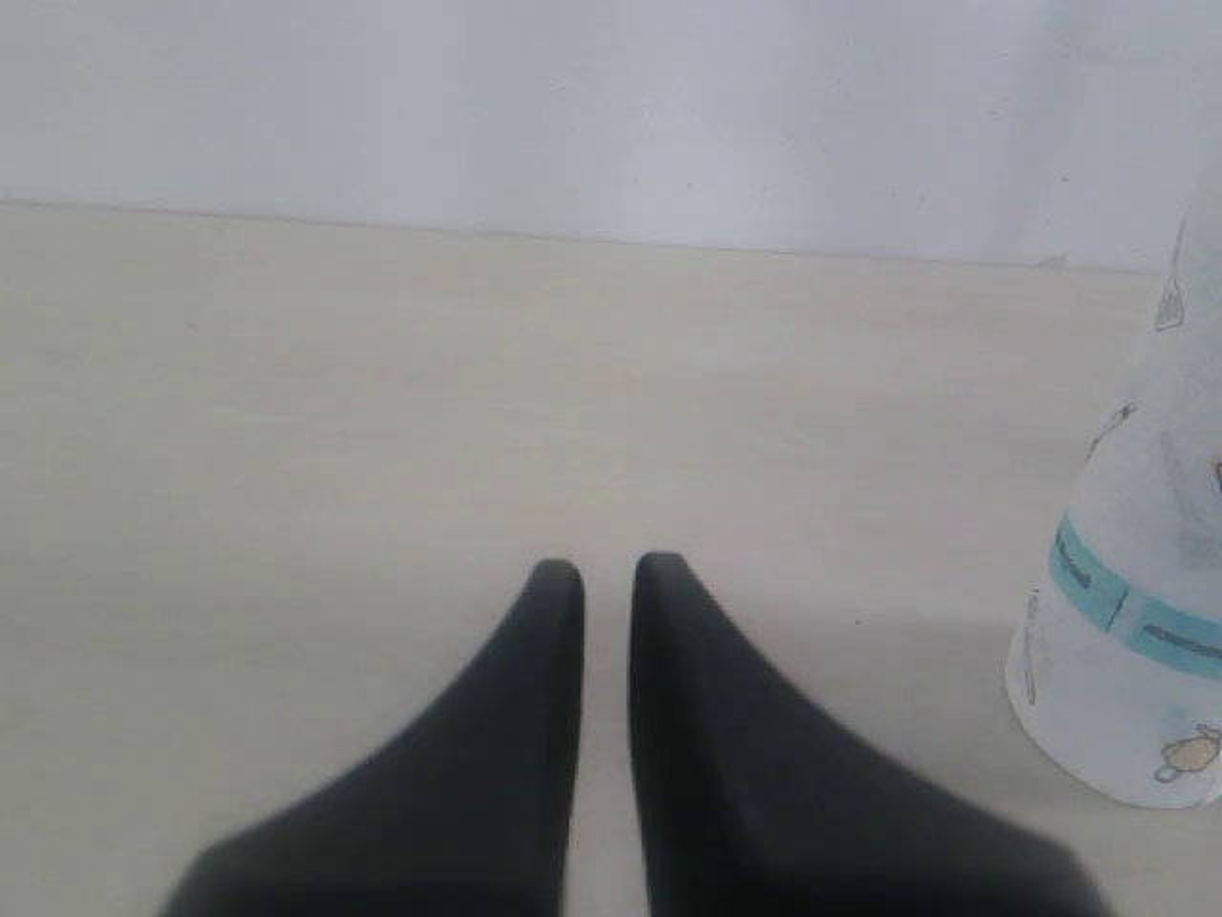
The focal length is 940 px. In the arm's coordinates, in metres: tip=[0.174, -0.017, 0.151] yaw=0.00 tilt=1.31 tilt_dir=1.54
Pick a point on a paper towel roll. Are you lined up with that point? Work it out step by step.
Paper towel roll: at (1114, 667)
Spot straight below the gripper: below the picture
Gap right in the picture ≈ 0.171 m
Gap up in the picture ≈ 0.118 m
Picture right, in the arm's axes = (cos(yaw), sin(yaw)) = (cos(0.00), sin(0.00)) = (1.000, 0.000)
Picture up, in the arm's axes = (-sin(yaw), cos(yaw)) = (0.000, 1.000)
Move = gap right × picture right + gap up × picture up = 0.171 × (1.000, 0.000) + 0.118 × (0.000, 1.000) = (0.171, 0.118) m
Goal = tip + move = (0.174, -0.017) + (0.171, 0.118) = (0.345, 0.101) m
Length of the move = √(0.171² + 0.118²) = 0.208 m
Lined up (within 0.02 m)? 0.208 ≥ 0.02, so no
